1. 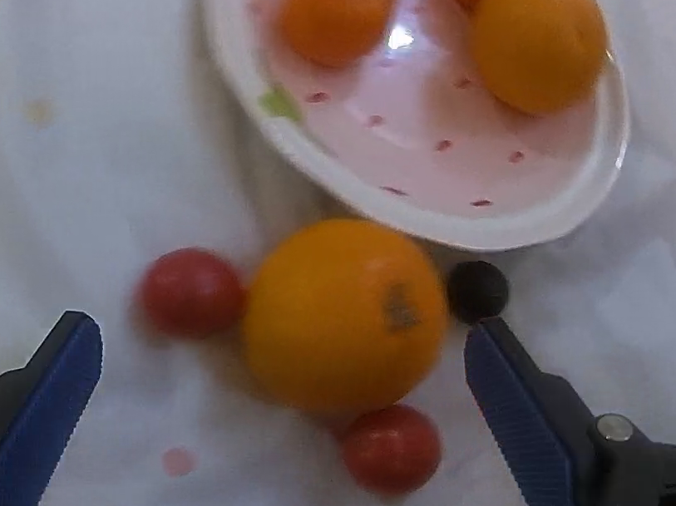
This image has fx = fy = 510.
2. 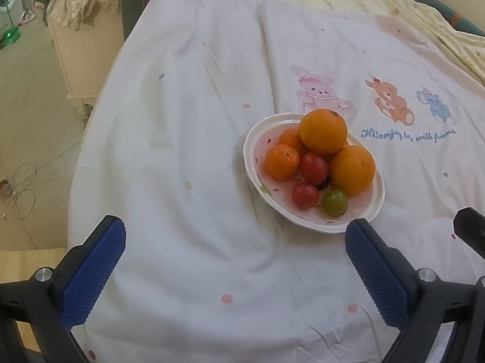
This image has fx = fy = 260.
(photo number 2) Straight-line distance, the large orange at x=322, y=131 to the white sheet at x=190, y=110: 18.0 centimeters.
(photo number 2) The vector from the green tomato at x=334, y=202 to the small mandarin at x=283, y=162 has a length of 7.9 centimeters.
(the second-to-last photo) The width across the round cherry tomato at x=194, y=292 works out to 3.4 centimeters.
